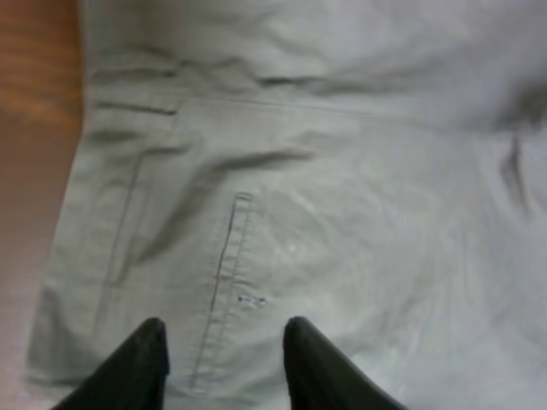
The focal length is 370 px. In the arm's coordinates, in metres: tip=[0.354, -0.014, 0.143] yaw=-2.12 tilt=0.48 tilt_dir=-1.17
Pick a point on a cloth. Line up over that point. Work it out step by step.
Cloth: pixel (310, 180)
Where the gripper would land: (156, 242)
Offset right in the image ≈ 0.106 m
Offset up in the image ≈ 0.040 m
Image right, in the arm's axes = (cos(yaw), sin(yaw)) = (cos(-2.12), sin(-2.12)) = (-0.522, -0.853)
Image up, in the arm's axes = (-sin(yaw), cos(yaw)) = (0.853, -0.522)
Move = offset right × image right + offset up × image up = 0.106 × (-0.522, -0.853) + 0.040 × (0.853, -0.522) = (-0.021, -0.111) m
New position = tip + move = (0.354, -0.014) + (-0.021, -0.111) = (0.333, -0.125) m
Length of the move = √((-0.021)² + (-0.111)²) = 0.113 m
Lined up before the move (within 0.02 m)? 0.113 ≥ 0.02, so no
